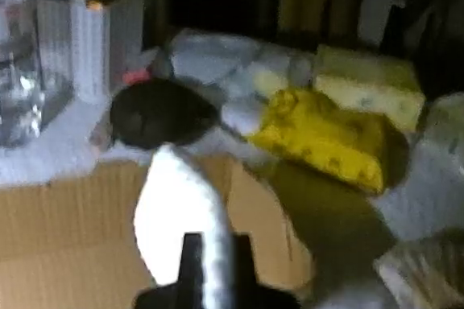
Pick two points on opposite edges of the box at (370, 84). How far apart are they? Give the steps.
Actual size ~ 12.6 cm
Edges: (315, 66), (425, 103)
Apparent size = sqrt((425 - 315)**2 + (103 - 66)**2) = 116 px
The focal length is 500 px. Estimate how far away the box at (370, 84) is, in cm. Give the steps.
Distance from the camera = focal length * actual size / apparent size = 500 * 12.6 / 116 = 54.3 cm
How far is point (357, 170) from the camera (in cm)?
45.0
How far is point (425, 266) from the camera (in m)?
0.195
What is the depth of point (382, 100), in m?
0.502
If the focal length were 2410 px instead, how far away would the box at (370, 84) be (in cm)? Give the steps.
Distance from the camera = focal length * actual size / apparent size = 2410 * 12.6 / 116 = 261.8 cm
